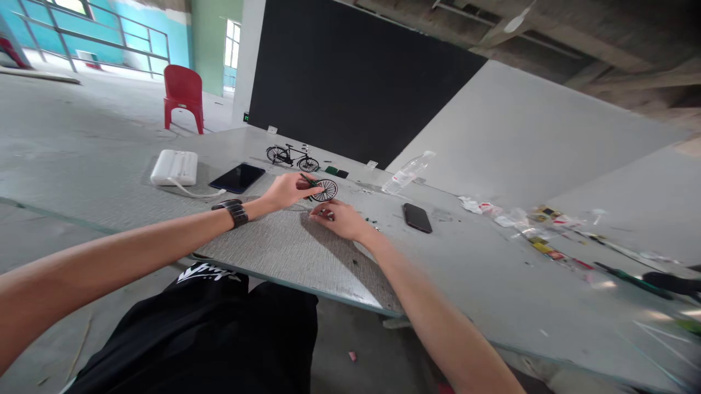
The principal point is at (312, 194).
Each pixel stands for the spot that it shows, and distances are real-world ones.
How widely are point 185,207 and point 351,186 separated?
47.4 centimetres

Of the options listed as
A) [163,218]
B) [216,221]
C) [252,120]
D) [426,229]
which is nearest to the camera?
[216,221]

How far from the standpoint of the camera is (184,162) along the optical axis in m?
0.375

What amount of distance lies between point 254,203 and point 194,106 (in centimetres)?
257.5

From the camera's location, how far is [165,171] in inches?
13.09

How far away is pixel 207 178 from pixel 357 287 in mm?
416

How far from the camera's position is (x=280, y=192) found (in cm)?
30.5

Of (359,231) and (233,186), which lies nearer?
(359,231)

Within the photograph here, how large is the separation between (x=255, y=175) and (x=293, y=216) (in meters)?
0.198

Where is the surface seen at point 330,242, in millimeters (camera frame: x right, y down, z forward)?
(36, 128, 340)

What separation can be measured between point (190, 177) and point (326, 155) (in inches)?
23.43

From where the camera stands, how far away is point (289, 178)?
319 millimetres

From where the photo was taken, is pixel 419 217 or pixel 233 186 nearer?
pixel 233 186

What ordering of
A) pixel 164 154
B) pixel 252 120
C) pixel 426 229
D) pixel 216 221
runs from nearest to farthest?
pixel 216 221 → pixel 164 154 → pixel 426 229 → pixel 252 120

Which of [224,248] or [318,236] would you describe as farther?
[318,236]

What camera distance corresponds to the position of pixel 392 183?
63.5cm

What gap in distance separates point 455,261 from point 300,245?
398mm

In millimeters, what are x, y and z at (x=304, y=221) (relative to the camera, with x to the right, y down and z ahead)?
(-17, 80, 368)

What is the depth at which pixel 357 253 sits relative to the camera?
0.335m

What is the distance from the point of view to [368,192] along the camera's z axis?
604mm

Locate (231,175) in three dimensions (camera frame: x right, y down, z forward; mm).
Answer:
(-204, -62, 427)

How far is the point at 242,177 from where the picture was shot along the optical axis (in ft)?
1.424

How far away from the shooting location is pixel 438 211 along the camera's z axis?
0.669 m
